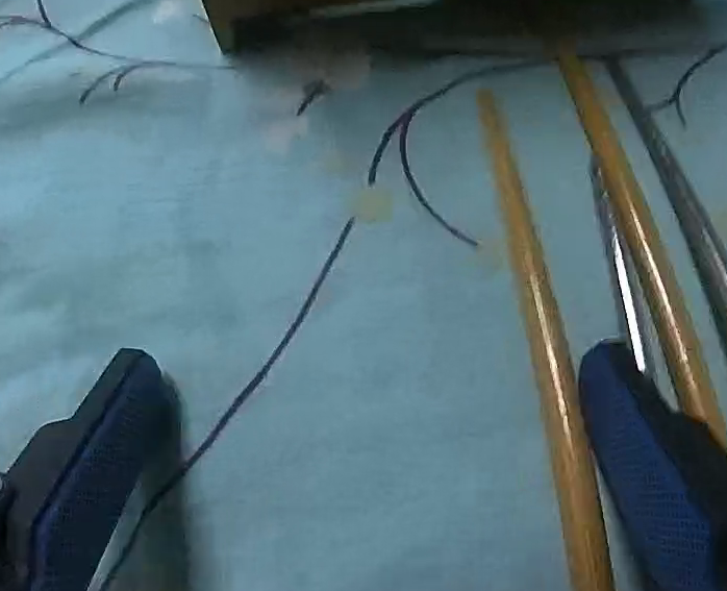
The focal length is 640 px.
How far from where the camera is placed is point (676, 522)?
0.281 ft

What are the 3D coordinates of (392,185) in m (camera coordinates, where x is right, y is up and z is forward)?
(0.007, 0.027, 0.162)

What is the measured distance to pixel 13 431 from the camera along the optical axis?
0.137 meters

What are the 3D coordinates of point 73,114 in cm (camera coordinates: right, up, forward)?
(-8.7, 5.2, 17.8)

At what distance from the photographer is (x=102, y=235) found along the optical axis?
160mm

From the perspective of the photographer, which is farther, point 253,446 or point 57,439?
point 253,446

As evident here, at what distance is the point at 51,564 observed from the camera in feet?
0.255

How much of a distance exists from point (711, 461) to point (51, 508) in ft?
0.317

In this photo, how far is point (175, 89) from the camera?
0.179 metres

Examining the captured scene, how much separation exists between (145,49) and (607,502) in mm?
178

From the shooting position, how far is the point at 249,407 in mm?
138

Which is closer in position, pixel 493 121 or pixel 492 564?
pixel 492 564

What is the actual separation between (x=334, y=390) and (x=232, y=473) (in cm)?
2.8

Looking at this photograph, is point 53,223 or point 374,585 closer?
point 374,585

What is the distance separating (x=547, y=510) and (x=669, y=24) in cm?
14.6

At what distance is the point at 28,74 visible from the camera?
0.186 m

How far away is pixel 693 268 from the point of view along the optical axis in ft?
0.465

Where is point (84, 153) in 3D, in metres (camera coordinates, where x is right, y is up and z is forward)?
(-0.079, 0.038, 0.172)

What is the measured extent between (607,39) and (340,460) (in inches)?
5.49

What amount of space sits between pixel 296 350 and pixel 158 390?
0.103 ft

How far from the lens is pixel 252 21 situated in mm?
188
